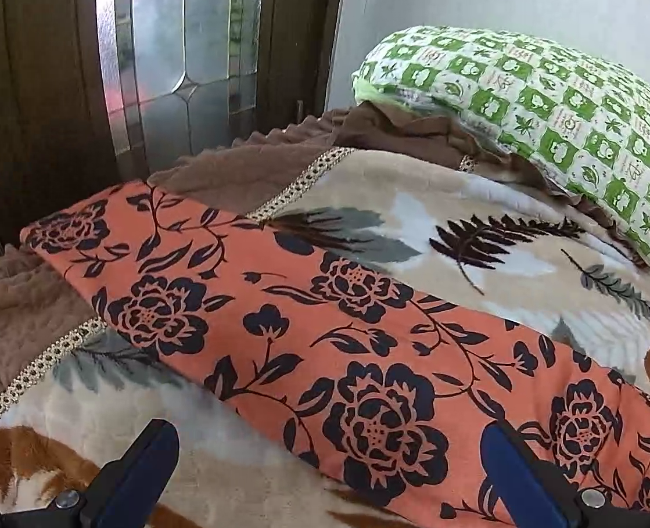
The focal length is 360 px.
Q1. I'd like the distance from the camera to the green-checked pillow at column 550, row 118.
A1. approximately 342 millimetres

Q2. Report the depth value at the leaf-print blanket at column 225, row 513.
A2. approximately 134 millimetres

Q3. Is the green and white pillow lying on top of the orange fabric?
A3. No, the pillow is not on the orange fabric.

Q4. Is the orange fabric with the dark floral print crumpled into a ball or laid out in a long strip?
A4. Laid out in a long strip

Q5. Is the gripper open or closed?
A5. The gripper is open.

